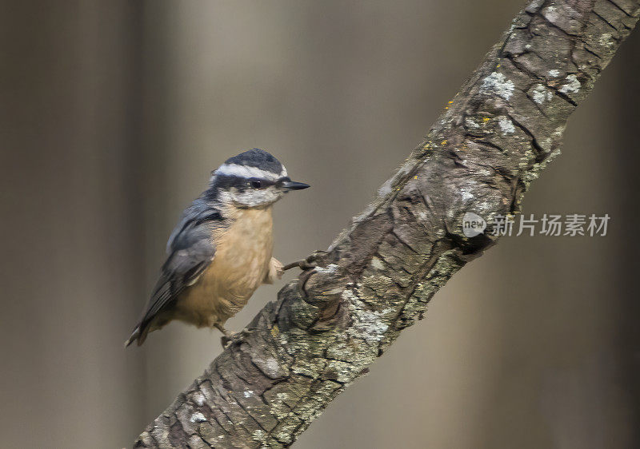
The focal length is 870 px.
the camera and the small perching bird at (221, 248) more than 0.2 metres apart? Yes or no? Yes
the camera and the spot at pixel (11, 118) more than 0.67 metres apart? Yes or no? No
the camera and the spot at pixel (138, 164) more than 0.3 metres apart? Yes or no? Yes
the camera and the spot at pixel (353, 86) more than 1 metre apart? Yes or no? No
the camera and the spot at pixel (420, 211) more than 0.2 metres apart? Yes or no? Yes
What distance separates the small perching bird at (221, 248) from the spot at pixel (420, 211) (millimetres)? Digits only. 95
